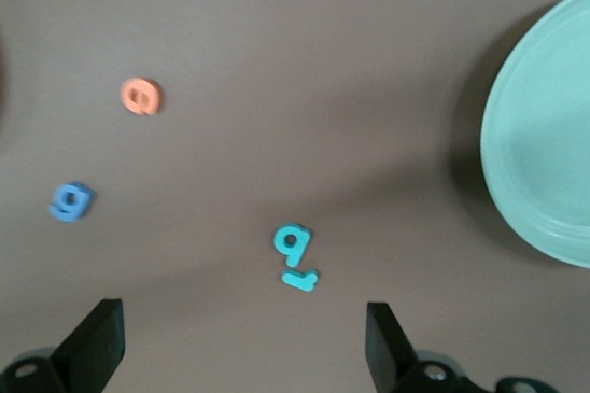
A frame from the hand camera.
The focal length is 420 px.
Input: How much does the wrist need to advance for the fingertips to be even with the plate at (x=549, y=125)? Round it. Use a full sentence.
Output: Depth-wise, along the approach, the plate at (x=549, y=125) lies in front of the fingers by 13 centimetres.
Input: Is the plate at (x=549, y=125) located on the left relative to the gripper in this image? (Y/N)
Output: N.
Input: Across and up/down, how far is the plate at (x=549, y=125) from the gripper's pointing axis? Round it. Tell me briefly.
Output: Move 20 centimetres to the right and 7 centimetres up.
